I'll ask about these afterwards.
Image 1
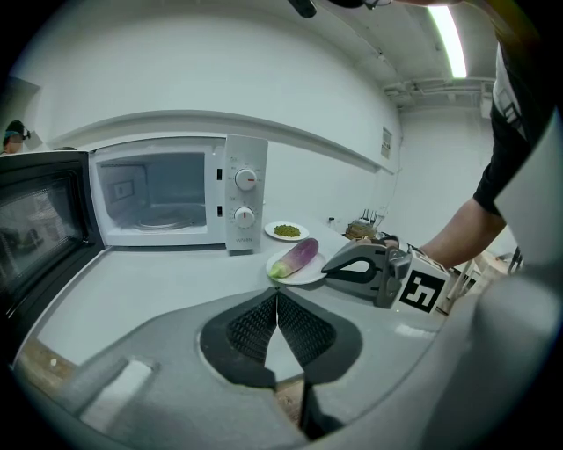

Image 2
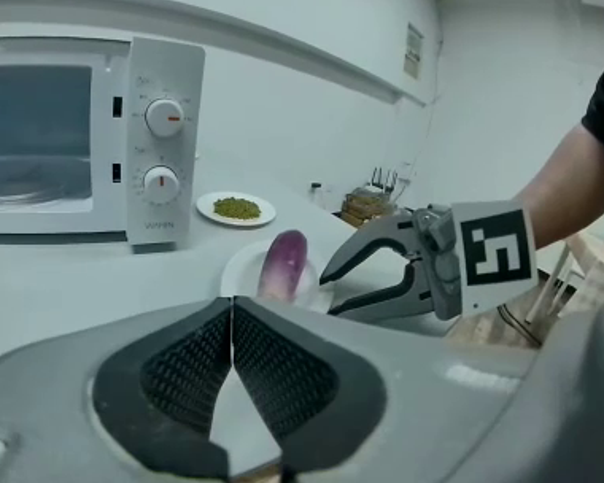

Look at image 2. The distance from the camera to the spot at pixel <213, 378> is 0.09 meters.
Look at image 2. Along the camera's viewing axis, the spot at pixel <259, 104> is 1.40 meters out.
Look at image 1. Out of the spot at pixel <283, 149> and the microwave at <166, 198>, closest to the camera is the microwave at <166, 198>.
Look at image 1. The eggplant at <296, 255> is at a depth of 0.25 meters.
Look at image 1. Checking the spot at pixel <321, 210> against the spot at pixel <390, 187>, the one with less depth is the spot at pixel <321, 210>.
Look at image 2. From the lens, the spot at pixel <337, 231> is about 0.48 meters away.
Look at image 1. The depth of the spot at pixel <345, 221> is 2.22 meters.
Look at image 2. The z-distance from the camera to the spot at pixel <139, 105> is 0.17 meters.
